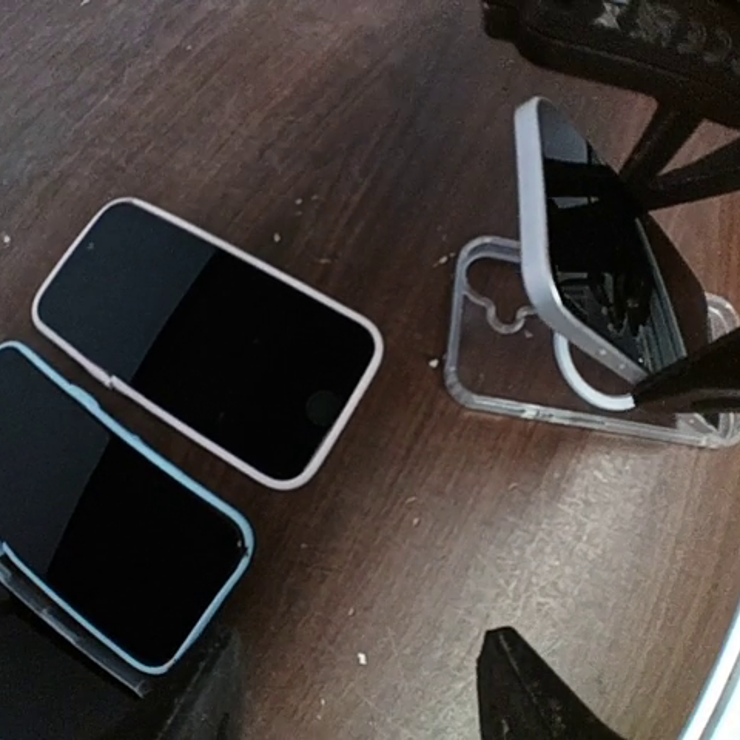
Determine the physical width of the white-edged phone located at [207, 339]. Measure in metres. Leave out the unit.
0.076
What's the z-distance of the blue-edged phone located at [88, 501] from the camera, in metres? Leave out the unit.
0.184
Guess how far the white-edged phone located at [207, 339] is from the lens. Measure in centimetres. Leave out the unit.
20.2
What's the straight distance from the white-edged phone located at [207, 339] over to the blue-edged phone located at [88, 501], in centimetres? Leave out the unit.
8.1
